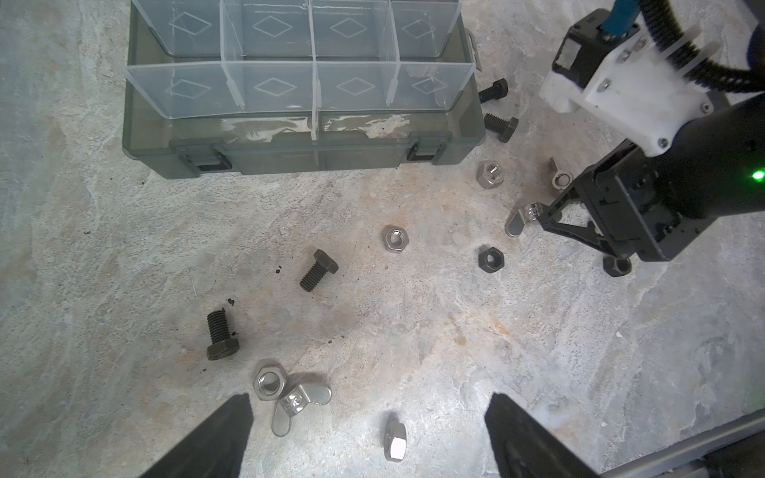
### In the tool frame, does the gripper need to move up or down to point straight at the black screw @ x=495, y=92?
In the gripper's own frame, the vertical direction toward the black screw @ x=495, y=92 is up.

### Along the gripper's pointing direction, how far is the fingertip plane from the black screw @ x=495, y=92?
Ignoring sideways offset, the black screw @ x=495, y=92 is ahead of the fingertips along the tool axis by 28.2 cm.

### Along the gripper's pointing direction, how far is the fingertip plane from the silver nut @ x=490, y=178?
Ignoring sideways offset, the silver nut @ x=490, y=178 is ahead of the fingertips along the tool axis by 21.8 cm.

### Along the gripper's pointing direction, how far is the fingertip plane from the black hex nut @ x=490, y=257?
Ignoring sideways offset, the black hex nut @ x=490, y=257 is ahead of the fingertips along the tool axis by 17.8 cm.

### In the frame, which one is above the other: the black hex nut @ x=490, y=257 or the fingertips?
In the frame, the black hex nut @ x=490, y=257 is above the fingertips.

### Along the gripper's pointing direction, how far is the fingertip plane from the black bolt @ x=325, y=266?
Ignoring sideways offset, the black bolt @ x=325, y=266 is ahead of the fingertips along the tool axis by 14.0 cm.

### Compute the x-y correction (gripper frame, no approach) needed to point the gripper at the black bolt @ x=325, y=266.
To center the black bolt @ x=325, y=266 on the tool axis, the gripper moves 3.6 cm to the left and 2.5 cm down.

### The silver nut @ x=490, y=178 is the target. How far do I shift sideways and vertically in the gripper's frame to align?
In the end effector's frame, pointing the fingers straight at the silver nut @ x=490, y=178 calls for a shift of 12.8 cm to the right and 2.8 cm up.

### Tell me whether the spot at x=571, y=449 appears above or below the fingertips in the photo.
In the photo, the spot at x=571, y=449 is below the fingertips.

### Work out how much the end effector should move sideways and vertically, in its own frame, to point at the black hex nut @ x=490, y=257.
The alignment correction needed for the black hex nut @ x=490, y=257 in the tool frame is 12.5 cm to the right and 3.8 cm down.

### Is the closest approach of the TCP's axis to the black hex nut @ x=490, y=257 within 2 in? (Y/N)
N

